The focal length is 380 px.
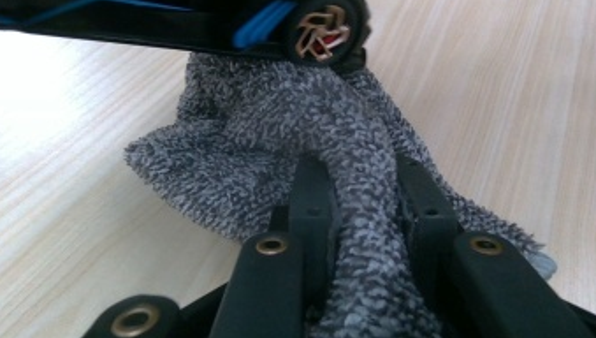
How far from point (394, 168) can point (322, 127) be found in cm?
2.0

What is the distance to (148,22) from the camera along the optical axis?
8.5 cm

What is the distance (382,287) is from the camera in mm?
68

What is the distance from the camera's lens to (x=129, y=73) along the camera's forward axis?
7.94 inches

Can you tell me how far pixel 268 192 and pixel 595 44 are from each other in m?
0.277

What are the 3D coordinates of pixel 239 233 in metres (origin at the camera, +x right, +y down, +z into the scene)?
(-0.015, 0.017, 0.103)

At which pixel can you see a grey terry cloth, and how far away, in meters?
(298, 139), 0.097 meters

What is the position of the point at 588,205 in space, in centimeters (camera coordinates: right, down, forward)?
(14.1, 1.8, 17.6)

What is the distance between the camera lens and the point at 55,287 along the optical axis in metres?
0.141

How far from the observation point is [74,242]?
151 millimetres

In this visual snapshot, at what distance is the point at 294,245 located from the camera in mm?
68

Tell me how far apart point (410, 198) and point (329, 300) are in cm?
2.7

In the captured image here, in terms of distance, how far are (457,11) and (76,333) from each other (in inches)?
11.03

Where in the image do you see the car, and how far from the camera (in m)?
(238, 4), 0.089 m

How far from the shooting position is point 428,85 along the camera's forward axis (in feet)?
0.700

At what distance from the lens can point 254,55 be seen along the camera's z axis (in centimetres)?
9.8

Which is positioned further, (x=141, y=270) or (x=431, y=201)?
(x=141, y=270)

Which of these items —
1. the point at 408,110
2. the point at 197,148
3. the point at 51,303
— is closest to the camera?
the point at 197,148

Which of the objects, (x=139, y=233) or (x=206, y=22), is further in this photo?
(x=139, y=233)
